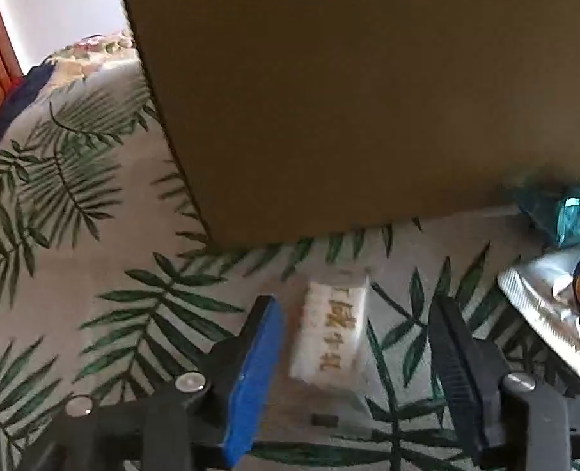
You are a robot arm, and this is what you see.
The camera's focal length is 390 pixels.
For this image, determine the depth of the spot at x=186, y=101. The spot at x=186, y=101 sits about 10.3 cm away.
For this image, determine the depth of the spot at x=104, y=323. The spot at x=104, y=323 sits about 15.1 cm away.
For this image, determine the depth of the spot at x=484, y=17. The spot at x=484, y=17 sits about 8.7 cm away.
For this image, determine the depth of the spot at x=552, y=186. The spot at x=552, y=186 sits about 15.7 cm away.
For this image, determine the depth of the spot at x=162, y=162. The spot at x=162, y=162 sits about 20.9 cm away.
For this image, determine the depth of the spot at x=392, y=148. The spot at x=392, y=148 sits about 12.7 cm away.
